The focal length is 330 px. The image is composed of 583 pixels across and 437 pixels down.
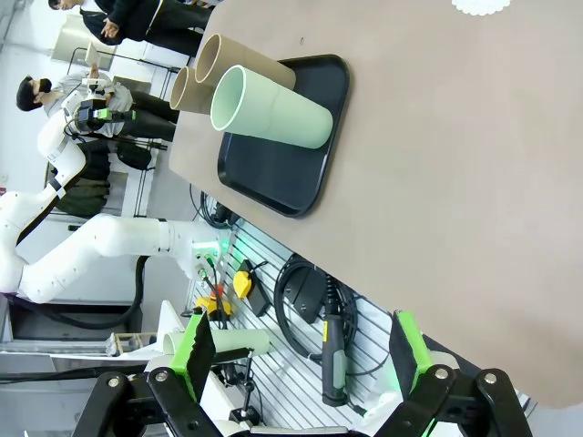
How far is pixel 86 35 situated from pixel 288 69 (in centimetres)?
399.9

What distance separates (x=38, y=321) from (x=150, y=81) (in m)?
3.766

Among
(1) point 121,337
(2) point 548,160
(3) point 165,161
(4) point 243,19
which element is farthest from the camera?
(3) point 165,161

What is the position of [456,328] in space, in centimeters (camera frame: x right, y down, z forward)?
(17.0, 10.3, 30.6)

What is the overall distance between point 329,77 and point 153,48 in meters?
3.999

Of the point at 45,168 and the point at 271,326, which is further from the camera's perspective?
the point at 45,168

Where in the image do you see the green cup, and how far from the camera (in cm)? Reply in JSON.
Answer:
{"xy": [273, 111], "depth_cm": 39.1}

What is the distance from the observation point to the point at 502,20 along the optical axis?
0.266 meters

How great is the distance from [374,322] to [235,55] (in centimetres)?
49.8

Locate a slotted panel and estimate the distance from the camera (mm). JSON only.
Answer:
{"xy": [282, 387], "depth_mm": 734}

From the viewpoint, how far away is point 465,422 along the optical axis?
8.4cm

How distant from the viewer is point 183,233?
0.921m

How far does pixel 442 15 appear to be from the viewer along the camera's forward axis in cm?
32.7

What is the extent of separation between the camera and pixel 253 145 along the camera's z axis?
626 mm

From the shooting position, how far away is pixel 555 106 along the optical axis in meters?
0.233

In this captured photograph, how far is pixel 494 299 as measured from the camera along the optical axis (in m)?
0.280

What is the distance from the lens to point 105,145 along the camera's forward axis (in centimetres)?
344.2

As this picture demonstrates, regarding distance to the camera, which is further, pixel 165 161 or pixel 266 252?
pixel 165 161

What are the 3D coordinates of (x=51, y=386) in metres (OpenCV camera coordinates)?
(-2.749, 1.787, 2.709)
